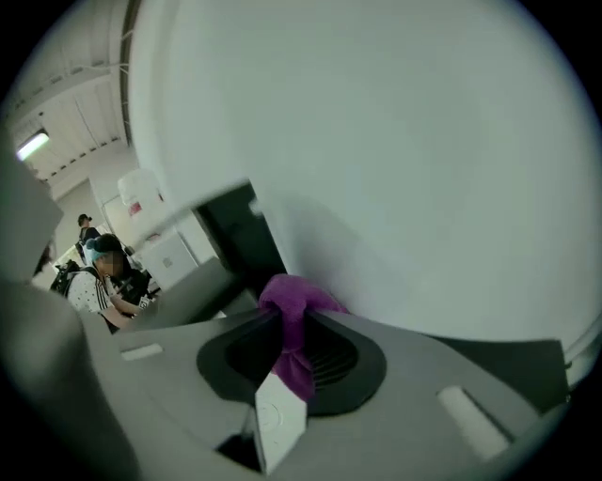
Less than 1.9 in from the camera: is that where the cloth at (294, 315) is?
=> No
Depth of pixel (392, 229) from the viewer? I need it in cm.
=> 10.0 cm
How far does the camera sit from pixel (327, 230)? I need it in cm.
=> 13.4 cm
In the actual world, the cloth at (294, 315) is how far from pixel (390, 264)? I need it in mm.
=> 93 mm
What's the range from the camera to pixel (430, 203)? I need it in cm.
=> 7.5 cm
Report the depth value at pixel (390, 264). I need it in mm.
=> 115 mm
